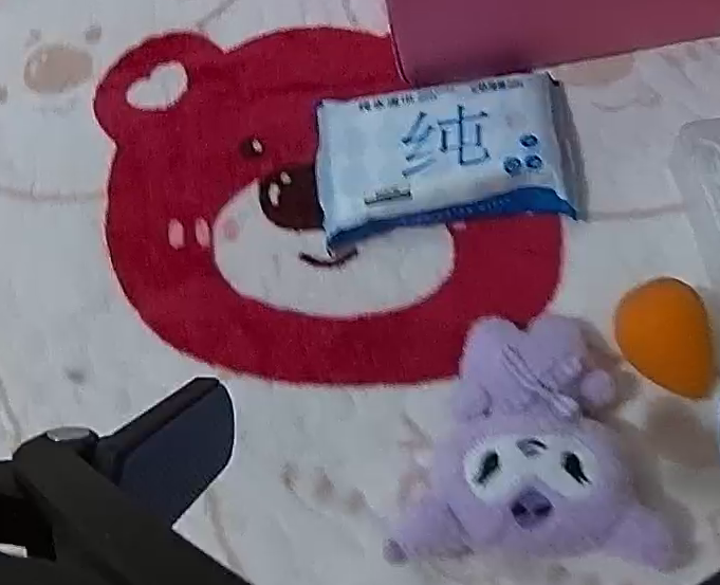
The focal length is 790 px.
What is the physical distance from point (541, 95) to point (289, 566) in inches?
9.64

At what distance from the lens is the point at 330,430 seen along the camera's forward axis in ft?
1.089

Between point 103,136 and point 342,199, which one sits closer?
point 342,199

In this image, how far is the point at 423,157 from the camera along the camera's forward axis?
14.17 inches

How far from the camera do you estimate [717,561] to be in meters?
0.280

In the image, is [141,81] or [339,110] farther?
[141,81]

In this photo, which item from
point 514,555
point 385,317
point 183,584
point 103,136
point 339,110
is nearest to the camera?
point 183,584

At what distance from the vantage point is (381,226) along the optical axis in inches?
14.37

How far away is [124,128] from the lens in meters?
0.420

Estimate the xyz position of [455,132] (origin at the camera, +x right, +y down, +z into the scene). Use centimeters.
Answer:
(4.4, -7.5, 36.4)

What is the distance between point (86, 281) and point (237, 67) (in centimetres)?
14.3

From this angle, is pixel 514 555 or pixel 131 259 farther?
pixel 131 259

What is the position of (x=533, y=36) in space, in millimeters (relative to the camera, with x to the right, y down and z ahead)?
(84, -125, 366)

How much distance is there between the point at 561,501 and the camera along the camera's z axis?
0.910 ft

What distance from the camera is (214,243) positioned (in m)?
0.382

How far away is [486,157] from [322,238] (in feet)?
0.284

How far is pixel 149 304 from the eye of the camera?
374 mm

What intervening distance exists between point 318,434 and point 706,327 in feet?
0.547

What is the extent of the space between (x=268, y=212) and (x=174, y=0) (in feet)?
0.538

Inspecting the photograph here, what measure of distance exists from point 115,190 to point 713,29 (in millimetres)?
332

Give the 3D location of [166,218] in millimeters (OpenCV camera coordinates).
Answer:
(-99, -36, 392)

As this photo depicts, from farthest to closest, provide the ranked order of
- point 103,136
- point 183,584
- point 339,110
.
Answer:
point 103,136 → point 339,110 → point 183,584

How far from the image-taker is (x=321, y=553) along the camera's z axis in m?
0.309
